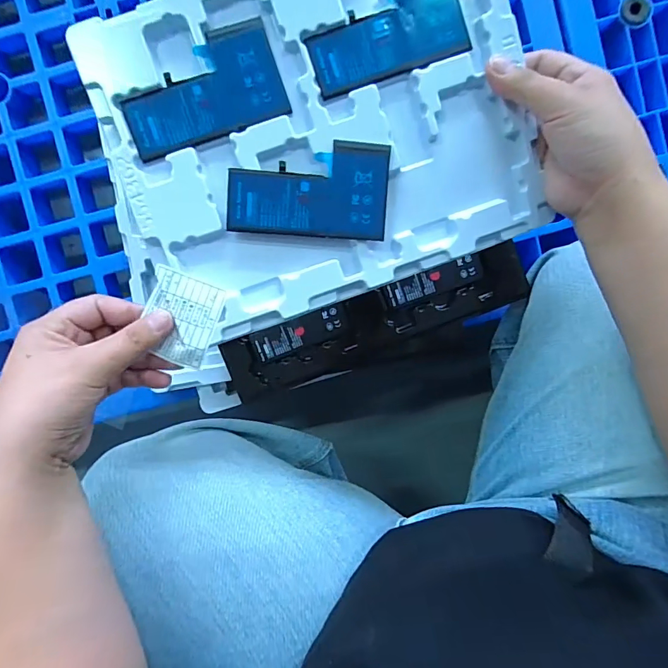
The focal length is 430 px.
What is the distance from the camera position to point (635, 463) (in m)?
0.30

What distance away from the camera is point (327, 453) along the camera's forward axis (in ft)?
1.43

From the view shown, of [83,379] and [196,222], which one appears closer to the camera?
[83,379]

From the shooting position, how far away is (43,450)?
23.4 cm

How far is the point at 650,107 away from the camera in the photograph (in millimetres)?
448

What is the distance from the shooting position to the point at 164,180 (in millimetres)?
275

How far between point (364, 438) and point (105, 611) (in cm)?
41.8

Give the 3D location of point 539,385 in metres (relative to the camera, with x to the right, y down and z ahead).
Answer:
(0.163, 0.040, 0.348)

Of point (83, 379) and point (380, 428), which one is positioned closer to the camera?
point (83, 379)

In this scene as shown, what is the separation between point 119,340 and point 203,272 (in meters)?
0.07

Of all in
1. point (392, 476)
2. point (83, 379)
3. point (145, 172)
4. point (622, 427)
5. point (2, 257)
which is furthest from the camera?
point (392, 476)

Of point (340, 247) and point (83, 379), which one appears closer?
point (83, 379)

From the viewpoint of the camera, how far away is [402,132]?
0.944ft

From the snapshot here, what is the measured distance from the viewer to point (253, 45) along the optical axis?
0.889ft

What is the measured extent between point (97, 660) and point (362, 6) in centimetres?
40.7

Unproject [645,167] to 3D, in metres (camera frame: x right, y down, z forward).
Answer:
(0.178, -0.095, 0.246)

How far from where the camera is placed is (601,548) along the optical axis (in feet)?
0.95

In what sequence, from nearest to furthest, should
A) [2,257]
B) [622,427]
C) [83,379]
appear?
1. [83,379]
2. [622,427]
3. [2,257]

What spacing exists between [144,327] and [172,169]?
4.05 inches

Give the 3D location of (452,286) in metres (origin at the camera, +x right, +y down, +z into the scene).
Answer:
(0.111, -0.045, 0.407)

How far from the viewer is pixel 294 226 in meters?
0.28

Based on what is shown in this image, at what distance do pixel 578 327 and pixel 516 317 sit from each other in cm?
8.4

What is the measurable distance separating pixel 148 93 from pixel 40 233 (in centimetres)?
26.6
